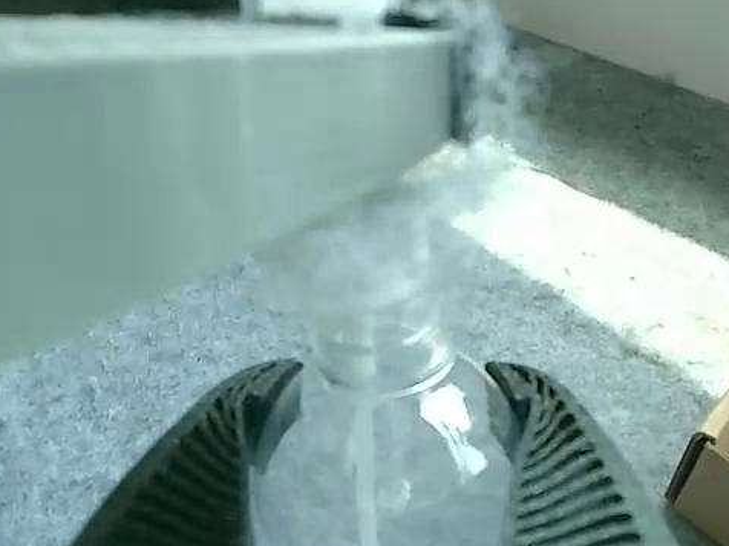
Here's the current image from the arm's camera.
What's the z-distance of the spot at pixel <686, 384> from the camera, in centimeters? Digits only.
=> 27.2
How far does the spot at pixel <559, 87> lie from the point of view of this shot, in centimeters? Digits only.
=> 44.4
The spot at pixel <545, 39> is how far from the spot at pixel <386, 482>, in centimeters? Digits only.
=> 45.6
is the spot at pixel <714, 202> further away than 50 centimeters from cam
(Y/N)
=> N
